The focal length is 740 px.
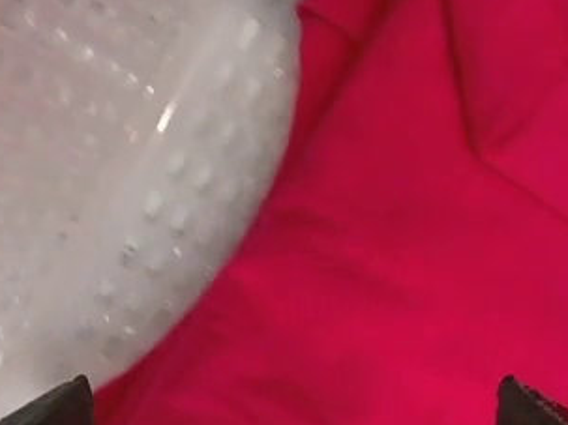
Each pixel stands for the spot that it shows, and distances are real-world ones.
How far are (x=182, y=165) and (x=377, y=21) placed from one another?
0.076 m

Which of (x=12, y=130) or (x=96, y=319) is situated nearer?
(x=12, y=130)

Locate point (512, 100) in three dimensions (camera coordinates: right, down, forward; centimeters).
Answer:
(6.0, -2.9, 19.5)

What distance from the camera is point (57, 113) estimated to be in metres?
0.186

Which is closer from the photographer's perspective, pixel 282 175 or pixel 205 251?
pixel 282 175

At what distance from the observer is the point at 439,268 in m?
0.206

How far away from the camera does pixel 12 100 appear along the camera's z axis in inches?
6.50

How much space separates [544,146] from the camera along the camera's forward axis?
19.9cm

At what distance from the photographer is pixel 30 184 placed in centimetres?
19.2

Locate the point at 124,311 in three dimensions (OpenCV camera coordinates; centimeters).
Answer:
(-5.3, 3.3, 24.2)

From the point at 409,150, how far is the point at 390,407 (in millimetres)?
75

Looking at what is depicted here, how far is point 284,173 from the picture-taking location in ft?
0.722

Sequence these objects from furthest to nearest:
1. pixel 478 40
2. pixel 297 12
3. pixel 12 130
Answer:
pixel 297 12 → pixel 478 40 → pixel 12 130

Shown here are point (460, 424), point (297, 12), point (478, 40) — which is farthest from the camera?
point (297, 12)

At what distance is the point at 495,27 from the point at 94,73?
0.339ft

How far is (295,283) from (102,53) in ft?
0.263

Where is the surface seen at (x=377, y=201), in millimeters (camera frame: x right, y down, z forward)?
(26, -3, 204)

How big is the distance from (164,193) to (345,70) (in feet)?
0.233

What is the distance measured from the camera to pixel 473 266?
0.677 feet

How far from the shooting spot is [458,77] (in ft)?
0.647

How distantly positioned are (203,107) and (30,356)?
9.9 centimetres

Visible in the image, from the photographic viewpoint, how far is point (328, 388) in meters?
0.210

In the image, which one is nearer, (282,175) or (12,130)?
(12,130)
